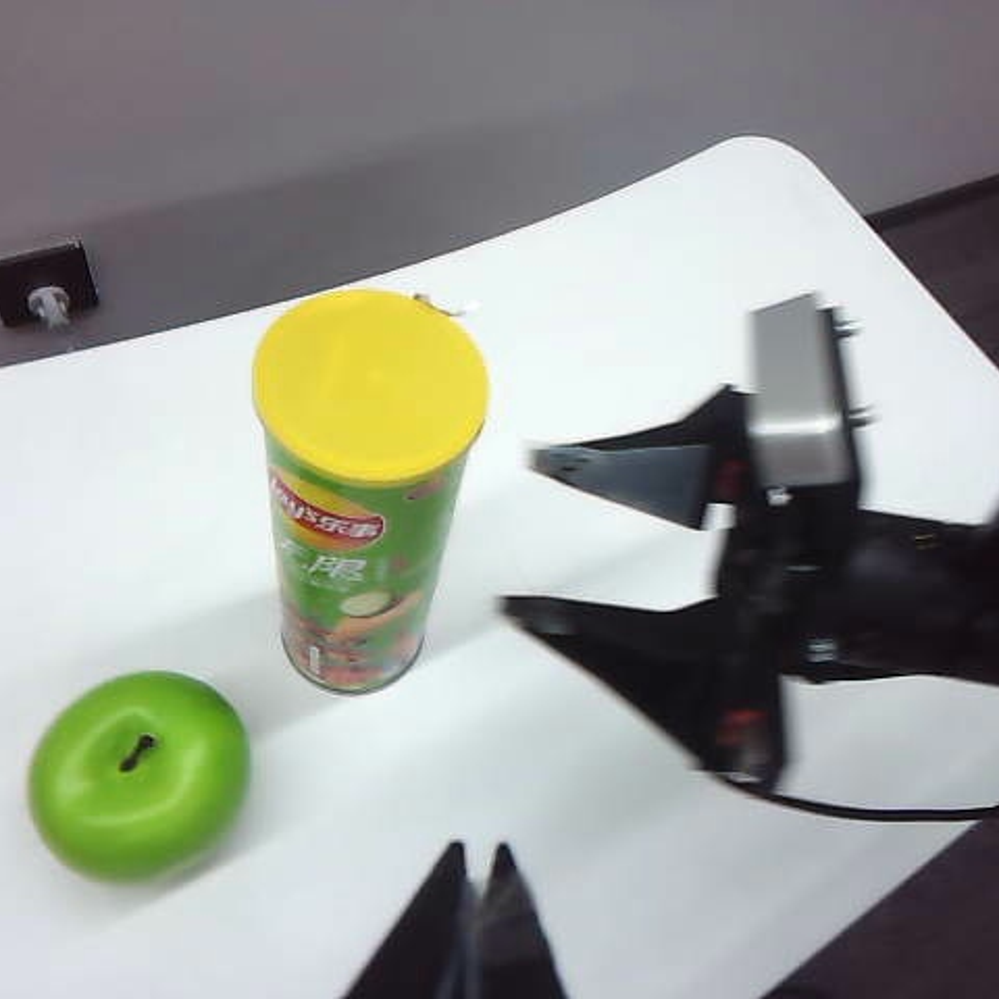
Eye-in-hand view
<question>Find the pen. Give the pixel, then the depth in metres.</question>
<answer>not visible</answer>
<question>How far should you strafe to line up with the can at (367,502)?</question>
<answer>left 0.055 m</answer>
